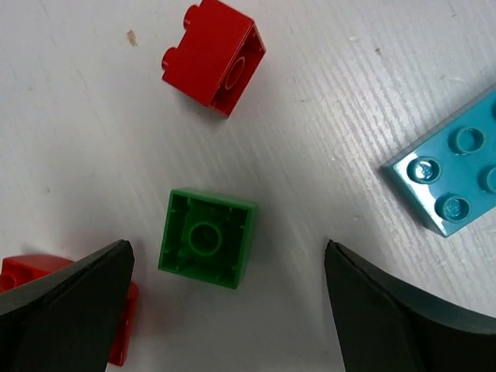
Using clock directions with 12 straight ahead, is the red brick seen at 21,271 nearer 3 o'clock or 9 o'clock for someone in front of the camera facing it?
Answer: 3 o'clock
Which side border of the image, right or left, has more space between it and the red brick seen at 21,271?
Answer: Right
